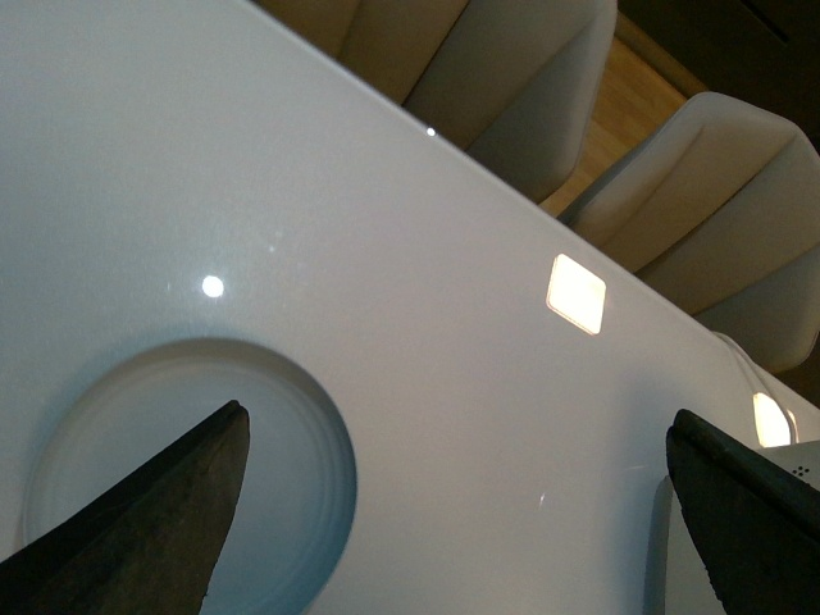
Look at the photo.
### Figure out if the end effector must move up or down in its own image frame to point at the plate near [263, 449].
Down

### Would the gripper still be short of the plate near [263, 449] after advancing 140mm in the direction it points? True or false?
True

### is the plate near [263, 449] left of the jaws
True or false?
True

